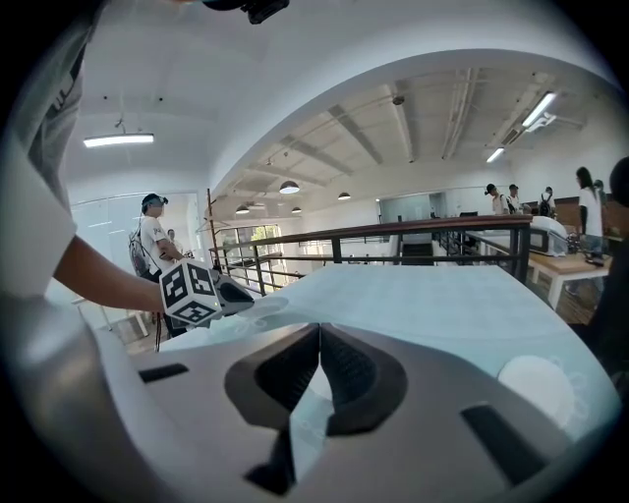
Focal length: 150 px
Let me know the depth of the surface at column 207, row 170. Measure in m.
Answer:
From the lens, the surface at column 207, row 170 is about 2.72m away.
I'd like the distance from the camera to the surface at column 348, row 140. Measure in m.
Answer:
The distance between the lens and the surface at column 348, row 140 is 3.84m.
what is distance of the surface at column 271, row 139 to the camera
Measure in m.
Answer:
Relative to the camera, the surface at column 271, row 139 sits at a depth of 1.41m.
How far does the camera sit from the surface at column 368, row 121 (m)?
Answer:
The surface at column 368, row 121 appears at a camera distance of 3.06m.
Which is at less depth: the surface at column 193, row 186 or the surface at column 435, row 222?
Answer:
Comparing how far the surface at column 193, row 186 and the surface at column 435, row 222 are from the camera, the nearer is the surface at column 435, row 222.
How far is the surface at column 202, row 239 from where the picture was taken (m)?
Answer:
From where the picture was taken, the surface at column 202, row 239 is about 2.93m away.
